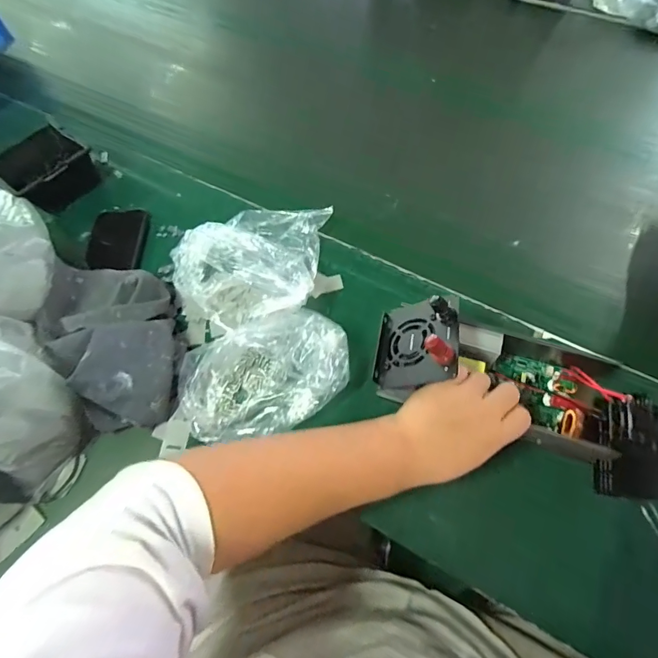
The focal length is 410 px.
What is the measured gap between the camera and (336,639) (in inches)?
16.13

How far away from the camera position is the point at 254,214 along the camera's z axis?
0.57 meters

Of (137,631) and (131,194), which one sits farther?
(131,194)

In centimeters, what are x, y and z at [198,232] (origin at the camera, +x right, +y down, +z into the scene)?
(-16.3, -12.7, 53.1)

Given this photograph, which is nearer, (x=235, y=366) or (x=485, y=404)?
(x=485, y=404)

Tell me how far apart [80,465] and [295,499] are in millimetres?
267

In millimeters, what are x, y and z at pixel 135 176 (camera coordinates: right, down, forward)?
(-316, -257, 687)

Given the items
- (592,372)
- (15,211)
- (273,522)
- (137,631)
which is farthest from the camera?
(15,211)

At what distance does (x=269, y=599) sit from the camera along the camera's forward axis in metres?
0.51

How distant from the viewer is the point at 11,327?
1.715 ft

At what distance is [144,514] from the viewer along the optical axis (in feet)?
1.00

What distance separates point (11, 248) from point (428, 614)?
65.2cm

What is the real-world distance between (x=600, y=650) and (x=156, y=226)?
2.383ft

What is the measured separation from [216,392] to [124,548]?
22.6cm

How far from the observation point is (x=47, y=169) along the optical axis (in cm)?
64.3

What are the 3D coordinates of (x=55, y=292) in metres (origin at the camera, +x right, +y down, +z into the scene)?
(-0.335, -0.051, 0.543)

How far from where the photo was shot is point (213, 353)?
49.2cm

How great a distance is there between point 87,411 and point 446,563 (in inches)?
15.71

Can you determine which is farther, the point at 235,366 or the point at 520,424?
the point at 235,366

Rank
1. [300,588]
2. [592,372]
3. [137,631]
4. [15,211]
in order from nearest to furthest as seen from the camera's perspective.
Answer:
1. [137,631]
2. [592,372]
3. [300,588]
4. [15,211]

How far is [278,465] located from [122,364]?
22.1 centimetres

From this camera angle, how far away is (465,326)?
44.2 cm

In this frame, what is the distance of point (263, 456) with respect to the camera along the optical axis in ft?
1.22
